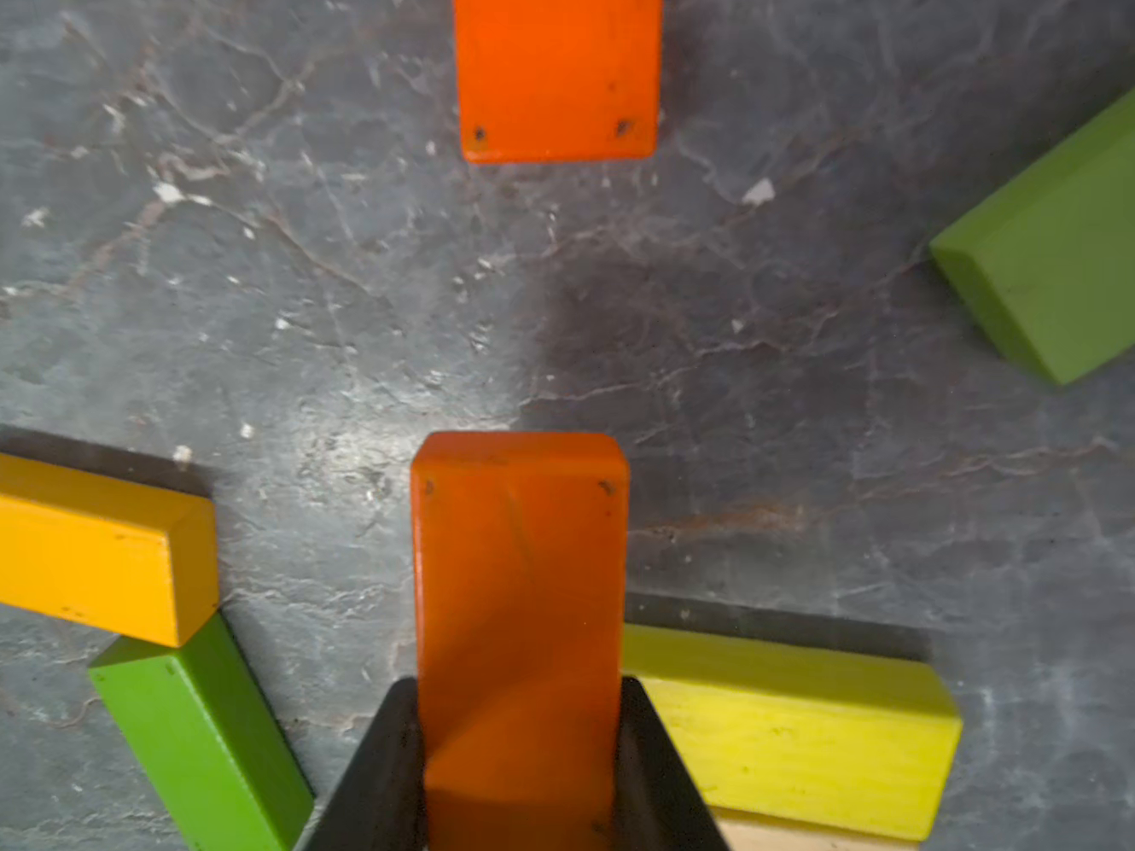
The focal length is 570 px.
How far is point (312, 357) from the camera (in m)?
0.12
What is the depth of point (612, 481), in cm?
8.5
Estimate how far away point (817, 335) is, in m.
0.10
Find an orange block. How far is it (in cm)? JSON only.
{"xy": [515, 498], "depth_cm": 8.4}
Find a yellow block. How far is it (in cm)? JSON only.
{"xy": [72, 544], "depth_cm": 12.7}
